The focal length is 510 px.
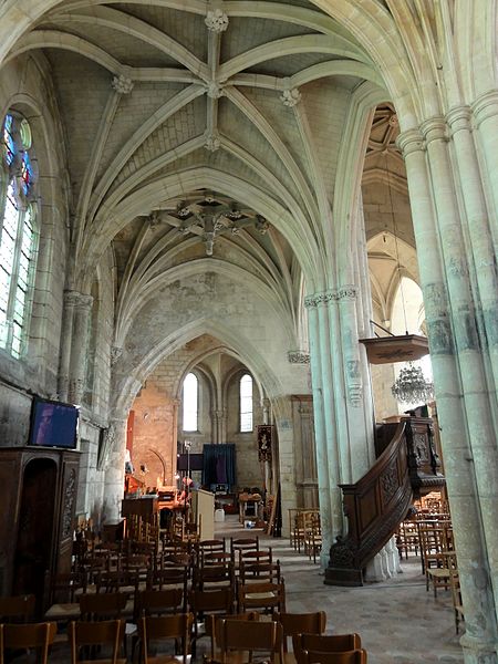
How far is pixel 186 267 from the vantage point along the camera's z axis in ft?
63.0

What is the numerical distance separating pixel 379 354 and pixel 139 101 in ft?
25.4

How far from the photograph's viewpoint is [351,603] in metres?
7.61

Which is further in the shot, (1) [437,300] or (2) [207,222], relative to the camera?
(2) [207,222]

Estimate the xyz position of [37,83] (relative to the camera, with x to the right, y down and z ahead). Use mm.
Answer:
(-4101, -4808, 9945)

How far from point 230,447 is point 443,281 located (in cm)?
2498

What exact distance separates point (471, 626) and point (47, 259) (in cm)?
962

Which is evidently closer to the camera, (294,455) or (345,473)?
(345,473)

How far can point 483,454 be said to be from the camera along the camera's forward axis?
5.14 metres

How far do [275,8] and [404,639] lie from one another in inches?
380

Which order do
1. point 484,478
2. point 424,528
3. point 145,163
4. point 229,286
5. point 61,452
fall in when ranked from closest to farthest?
1. point 484,478
2. point 61,452
3. point 424,528
4. point 145,163
5. point 229,286

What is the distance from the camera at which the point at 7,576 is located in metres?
5.88

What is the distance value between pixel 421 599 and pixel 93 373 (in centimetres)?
1112

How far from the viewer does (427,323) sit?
587 centimetres

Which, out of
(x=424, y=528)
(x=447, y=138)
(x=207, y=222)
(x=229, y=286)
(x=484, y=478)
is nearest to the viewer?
(x=484, y=478)

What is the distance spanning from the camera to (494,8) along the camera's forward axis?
6125 millimetres

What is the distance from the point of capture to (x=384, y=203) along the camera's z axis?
16625 millimetres

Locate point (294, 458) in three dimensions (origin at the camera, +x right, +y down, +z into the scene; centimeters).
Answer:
(157, 432, 1752)

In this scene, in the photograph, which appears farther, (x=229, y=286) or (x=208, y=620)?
(x=229, y=286)

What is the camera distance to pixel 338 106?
36.7ft

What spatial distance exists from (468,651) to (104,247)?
36.2ft

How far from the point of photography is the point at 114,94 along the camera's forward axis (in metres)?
11.1

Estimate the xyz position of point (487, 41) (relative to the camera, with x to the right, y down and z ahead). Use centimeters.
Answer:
(284, -346, 611)
